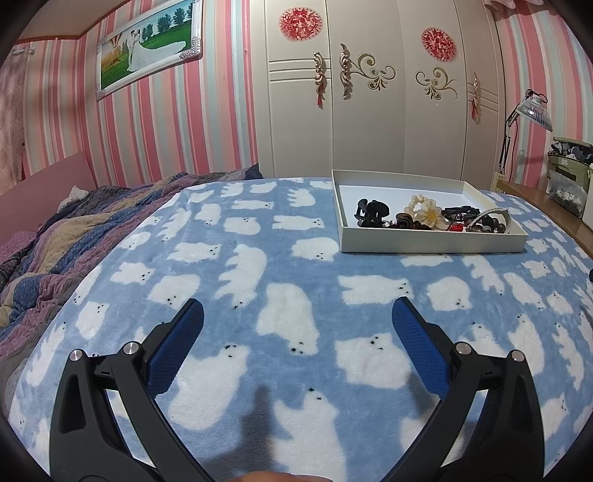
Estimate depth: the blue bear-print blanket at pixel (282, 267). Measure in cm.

25.6

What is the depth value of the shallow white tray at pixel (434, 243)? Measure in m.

0.256

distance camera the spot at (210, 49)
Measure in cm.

124.7

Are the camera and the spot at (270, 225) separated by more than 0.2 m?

Yes

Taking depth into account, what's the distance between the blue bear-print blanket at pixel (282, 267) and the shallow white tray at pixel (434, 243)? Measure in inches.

7.7

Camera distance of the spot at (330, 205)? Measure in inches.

15.6

